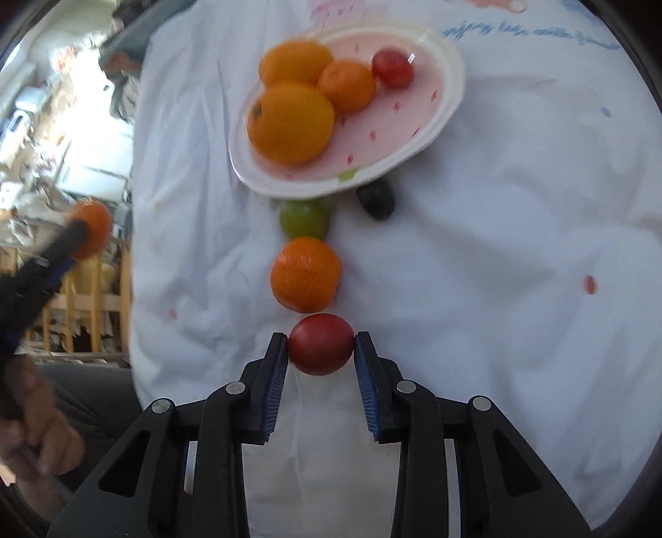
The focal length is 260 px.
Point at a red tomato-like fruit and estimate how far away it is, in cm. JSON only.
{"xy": [320, 344], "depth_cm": 11.7}
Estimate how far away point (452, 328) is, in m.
0.114
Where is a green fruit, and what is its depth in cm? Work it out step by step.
Location: (302, 219)
Opposite edges: (279, 219), (329, 220)
Span in the image = sqrt((329 - 279)^2 + (220 - 219)^2) = 50 px
Actual span ≈ 3.2 cm
Depth = focal length * actual span / span in the image = 260 * 3.2 / 50 = 16.6 cm
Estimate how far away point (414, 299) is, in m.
0.128
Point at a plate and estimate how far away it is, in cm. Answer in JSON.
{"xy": [401, 122], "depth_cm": 14.6}
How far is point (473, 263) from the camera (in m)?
0.112
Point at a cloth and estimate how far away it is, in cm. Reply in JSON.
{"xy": [511, 279], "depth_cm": 10.0}
